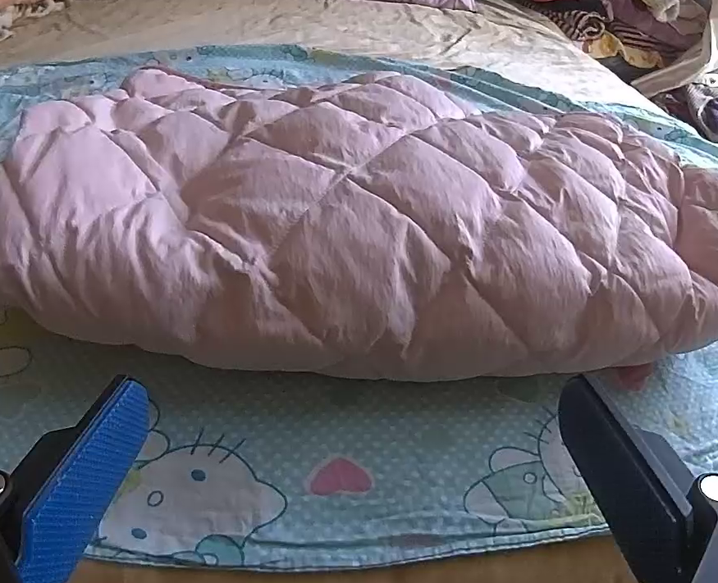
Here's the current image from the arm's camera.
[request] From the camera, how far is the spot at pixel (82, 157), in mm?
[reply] 223 millimetres
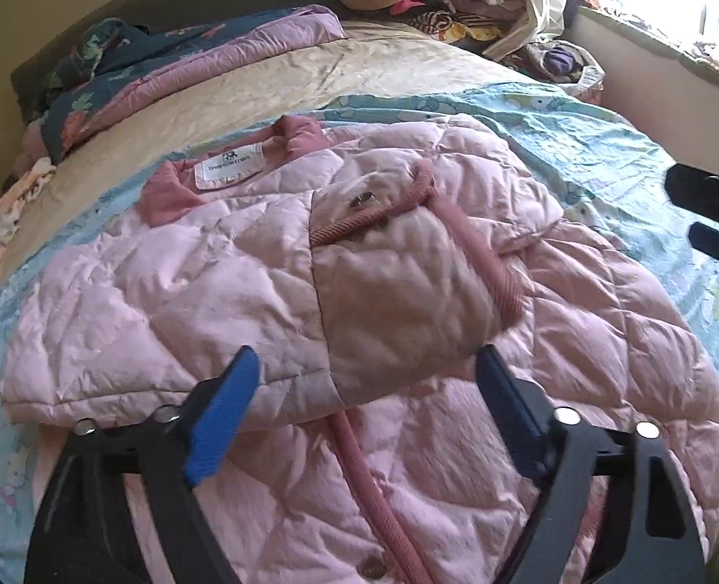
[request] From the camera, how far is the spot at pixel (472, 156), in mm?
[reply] 254 millimetres
